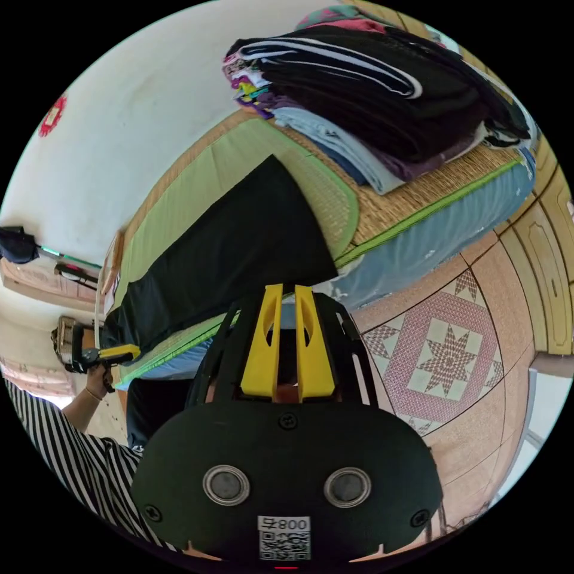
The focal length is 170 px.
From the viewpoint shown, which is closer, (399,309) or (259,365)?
(259,365)

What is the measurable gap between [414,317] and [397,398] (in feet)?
1.049

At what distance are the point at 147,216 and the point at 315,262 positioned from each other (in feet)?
2.592

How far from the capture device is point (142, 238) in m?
0.502

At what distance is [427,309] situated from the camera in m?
0.494

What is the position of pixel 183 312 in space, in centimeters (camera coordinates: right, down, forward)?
(-20.1, 4.2, 28.1)

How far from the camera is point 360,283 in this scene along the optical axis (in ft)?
0.691

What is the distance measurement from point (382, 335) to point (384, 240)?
505 millimetres

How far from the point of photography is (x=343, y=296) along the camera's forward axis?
0.727ft

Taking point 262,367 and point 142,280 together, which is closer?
point 262,367

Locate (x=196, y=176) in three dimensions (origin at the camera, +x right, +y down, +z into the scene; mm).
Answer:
(-286, -348, 397)

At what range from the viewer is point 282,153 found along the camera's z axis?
0.267 m

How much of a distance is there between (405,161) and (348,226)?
102 millimetres

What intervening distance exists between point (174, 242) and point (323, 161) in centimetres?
37.3

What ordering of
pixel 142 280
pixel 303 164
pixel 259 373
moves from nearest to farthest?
pixel 259 373, pixel 303 164, pixel 142 280

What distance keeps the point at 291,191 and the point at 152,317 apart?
1.368 ft

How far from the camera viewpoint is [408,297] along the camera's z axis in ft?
1.748

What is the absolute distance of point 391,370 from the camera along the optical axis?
0.514 metres

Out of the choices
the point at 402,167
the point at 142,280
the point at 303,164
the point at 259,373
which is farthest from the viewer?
the point at 142,280

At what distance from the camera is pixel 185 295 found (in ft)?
0.948

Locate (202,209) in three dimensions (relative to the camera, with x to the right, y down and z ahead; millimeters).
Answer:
(-199, -186, 331)

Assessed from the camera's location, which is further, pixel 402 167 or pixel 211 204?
pixel 211 204
